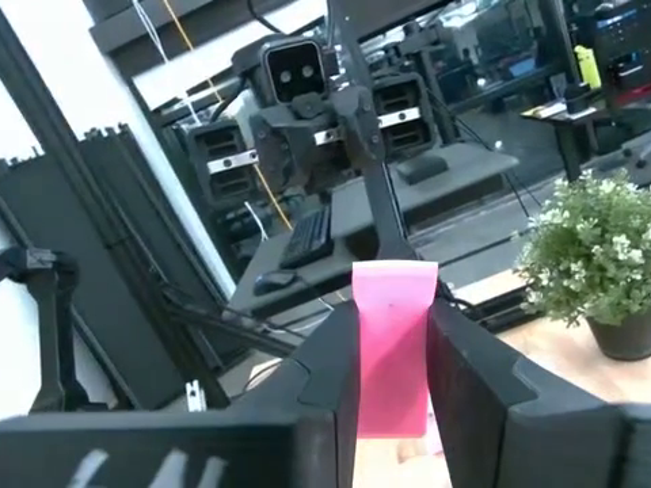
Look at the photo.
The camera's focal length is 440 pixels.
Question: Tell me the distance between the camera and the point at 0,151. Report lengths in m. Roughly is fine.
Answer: 3.0

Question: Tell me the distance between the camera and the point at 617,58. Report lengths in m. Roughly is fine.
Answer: 1.9

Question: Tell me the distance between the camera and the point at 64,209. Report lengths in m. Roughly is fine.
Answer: 2.9

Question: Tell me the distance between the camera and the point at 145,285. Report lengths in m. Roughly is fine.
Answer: 0.7

